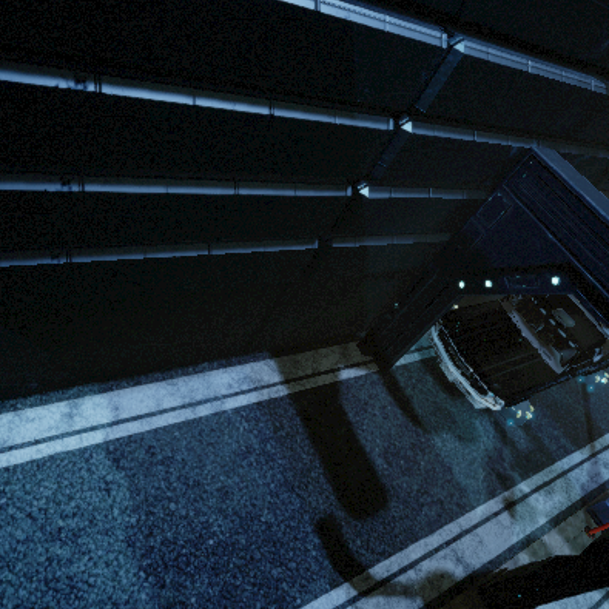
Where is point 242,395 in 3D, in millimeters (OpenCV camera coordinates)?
(-1026, 1465, 8229)

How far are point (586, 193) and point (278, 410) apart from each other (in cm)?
552

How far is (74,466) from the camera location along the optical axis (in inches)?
255

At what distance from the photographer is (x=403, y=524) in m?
8.10

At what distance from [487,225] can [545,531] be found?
5.72 m

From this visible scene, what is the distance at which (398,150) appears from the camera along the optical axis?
553 cm

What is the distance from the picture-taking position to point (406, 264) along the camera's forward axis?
809cm

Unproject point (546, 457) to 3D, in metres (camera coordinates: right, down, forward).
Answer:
(4.87, 3.03, 10.48)

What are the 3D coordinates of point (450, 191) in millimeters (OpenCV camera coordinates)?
(2063, -1610, 6950)

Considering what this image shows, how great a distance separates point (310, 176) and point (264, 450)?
4.49 metres

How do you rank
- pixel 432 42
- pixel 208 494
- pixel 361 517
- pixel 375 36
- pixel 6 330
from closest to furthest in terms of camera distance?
pixel 375 36 → pixel 432 42 → pixel 6 330 → pixel 208 494 → pixel 361 517

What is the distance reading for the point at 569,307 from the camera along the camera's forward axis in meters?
10.5

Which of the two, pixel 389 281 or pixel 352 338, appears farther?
pixel 352 338

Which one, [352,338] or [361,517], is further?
[352,338]

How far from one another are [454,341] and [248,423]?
13.0 feet

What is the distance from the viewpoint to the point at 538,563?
749 centimetres

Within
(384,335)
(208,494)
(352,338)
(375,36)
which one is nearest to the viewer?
(375,36)

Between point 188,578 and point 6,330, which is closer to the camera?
point 6,330

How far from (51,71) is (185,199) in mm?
1688

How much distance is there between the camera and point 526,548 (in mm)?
8847

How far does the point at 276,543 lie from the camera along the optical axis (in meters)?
7.06

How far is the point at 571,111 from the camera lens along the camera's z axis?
21.3ft

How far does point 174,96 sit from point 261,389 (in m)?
5.64
